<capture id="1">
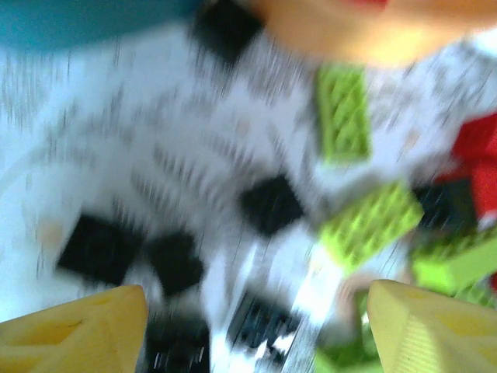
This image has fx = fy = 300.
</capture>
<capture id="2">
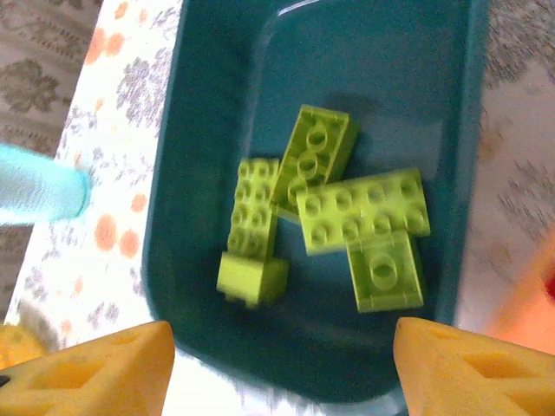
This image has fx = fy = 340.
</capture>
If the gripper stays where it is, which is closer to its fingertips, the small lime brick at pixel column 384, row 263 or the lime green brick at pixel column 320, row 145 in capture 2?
the small lime brick
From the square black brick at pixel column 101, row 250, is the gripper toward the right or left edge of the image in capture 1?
right
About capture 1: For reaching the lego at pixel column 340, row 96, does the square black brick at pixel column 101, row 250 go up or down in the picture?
up
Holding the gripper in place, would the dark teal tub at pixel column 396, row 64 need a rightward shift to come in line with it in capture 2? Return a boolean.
false
